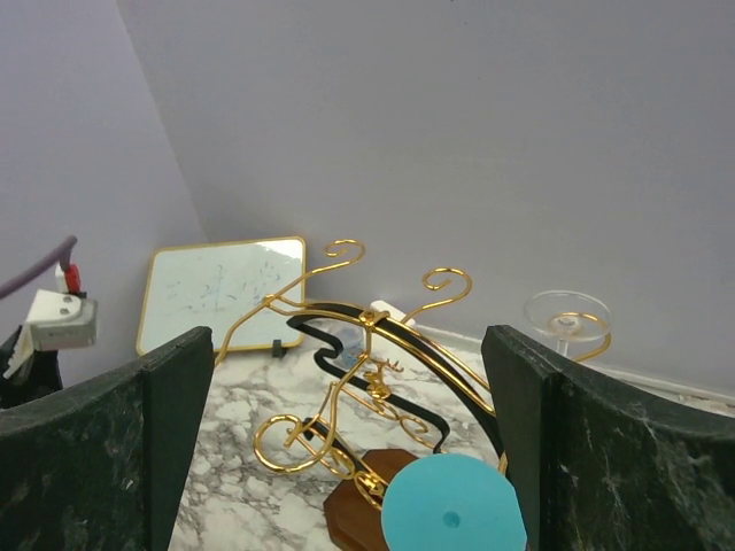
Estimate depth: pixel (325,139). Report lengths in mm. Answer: 704 millimetres
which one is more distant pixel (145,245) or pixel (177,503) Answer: Pixel (145,245)
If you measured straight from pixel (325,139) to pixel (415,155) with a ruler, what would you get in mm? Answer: 151 millimetres
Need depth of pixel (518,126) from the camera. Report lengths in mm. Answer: 558 millimetres
